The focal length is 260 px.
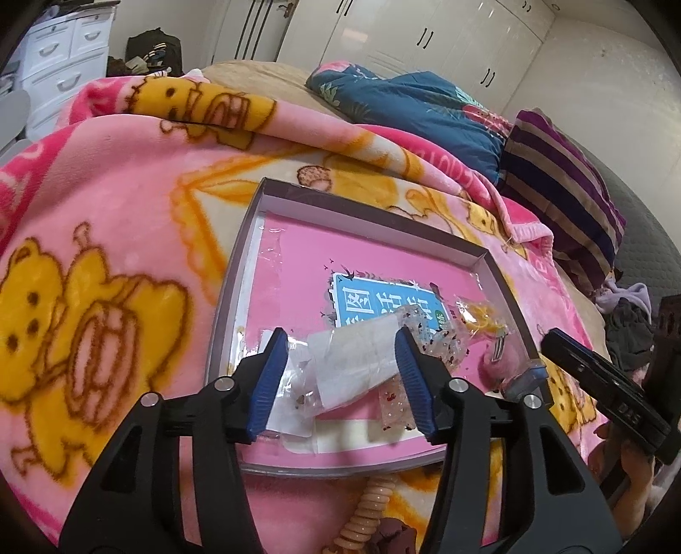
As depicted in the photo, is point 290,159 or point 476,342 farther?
point 290,159

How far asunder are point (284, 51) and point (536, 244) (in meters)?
2.490

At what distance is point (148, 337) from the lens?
135 millimetres

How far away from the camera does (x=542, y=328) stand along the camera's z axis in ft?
1.065

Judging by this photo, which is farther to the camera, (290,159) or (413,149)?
(413,149)

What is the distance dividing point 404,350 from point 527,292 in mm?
403

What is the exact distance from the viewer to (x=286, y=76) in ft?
2.823

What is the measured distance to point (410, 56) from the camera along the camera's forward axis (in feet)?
5.858

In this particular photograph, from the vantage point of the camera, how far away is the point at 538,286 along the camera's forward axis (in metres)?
0.394

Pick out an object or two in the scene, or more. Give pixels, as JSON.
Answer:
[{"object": "pink blanket", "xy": [107, 205]}, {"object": "beige coil", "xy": [370, 507]}, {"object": "clear bag", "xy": [341, 362]}]

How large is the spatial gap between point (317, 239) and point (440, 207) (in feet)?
0.898

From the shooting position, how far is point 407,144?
1.468 feet

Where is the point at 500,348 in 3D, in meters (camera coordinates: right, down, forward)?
(0.160, 0.077, 0.218)

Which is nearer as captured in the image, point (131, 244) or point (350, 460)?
point (350, 460)

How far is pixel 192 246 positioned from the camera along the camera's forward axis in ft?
0.627

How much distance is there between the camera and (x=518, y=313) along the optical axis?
0.859ft

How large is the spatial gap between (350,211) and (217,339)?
188mm

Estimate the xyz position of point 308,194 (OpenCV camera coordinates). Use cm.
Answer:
(-3.1, -7.5, 24.6)
